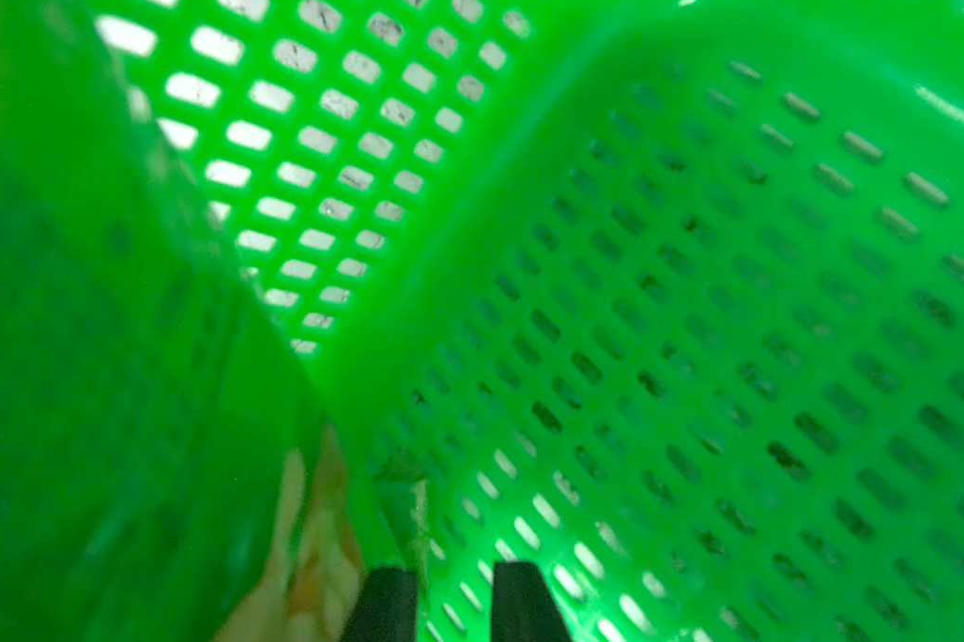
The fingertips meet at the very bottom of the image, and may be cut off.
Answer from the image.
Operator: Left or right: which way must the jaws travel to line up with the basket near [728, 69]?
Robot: Pretty sure it's right.
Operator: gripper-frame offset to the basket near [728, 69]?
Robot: It's 0.052 meters to the right, 0.064 meters up and 0.054 meters forward.
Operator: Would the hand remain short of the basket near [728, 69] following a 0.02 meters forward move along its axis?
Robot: Yes
